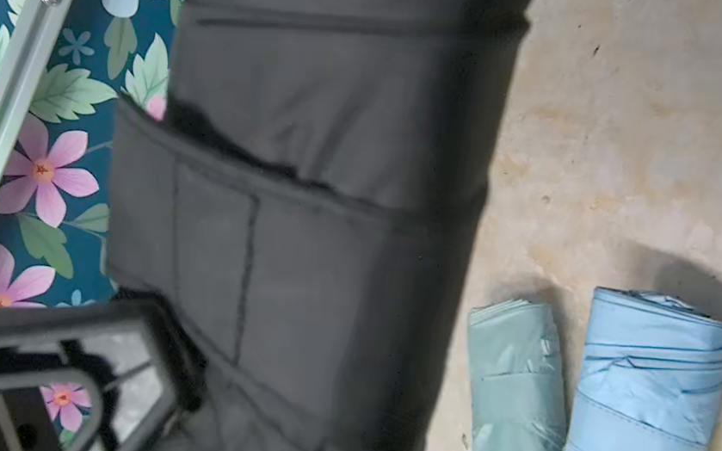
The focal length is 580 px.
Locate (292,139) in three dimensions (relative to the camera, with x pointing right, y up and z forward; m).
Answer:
(-0.008, 0.010, 0.067)

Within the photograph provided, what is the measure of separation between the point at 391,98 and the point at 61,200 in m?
0.535

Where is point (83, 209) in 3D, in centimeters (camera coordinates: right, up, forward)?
(-26.5, 1.4, 52.4)

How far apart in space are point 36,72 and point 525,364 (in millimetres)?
431

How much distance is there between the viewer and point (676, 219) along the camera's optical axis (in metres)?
0.399

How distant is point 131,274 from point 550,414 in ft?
1.184

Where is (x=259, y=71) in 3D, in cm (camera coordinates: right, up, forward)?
(-1.2, 1.8, 6.9)

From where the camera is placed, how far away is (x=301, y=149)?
0.066 metres

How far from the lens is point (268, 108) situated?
0.069 metres

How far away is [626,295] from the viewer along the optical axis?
355 mm

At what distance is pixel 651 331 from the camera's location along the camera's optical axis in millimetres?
340

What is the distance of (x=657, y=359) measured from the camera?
1.102 feet

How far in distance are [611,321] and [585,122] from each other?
0.592ft

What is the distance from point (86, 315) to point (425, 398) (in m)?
0.047

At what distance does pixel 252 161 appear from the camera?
70mm

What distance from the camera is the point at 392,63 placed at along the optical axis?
0.060m

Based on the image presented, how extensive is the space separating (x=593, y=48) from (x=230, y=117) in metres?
0.484

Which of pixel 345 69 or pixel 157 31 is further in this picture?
pixel 157 31

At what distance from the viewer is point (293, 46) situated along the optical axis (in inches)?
2.58
